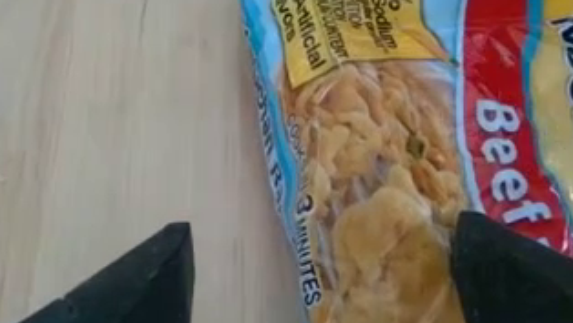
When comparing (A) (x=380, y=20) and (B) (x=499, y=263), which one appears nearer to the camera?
(B) (x=499, y=263)

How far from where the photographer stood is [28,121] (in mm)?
141

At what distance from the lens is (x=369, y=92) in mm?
120

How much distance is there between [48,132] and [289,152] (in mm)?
61

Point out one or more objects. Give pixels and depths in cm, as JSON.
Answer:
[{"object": "yellow beef packet", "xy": [506, 176], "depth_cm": 11.5}]

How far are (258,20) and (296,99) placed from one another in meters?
0.03

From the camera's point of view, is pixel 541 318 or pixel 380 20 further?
pixel 380 20

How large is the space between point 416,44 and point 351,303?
0.06m

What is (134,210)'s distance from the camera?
0.13m

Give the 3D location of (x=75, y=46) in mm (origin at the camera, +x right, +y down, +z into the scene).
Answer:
(-55, -30, 152)

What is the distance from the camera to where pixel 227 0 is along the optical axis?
0.538 feet

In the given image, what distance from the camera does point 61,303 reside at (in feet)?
0.24

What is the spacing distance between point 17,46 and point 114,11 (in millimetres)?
27

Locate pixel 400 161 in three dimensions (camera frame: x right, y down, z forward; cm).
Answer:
(2.1, 0.0, 11.3)

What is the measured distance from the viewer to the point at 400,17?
129mm

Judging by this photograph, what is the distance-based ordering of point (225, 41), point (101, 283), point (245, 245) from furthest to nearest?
point (225, 41) → point (245, 245) → point (101, 283)

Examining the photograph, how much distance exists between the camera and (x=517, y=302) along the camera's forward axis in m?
0.09

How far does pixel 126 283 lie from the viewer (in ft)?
0.26
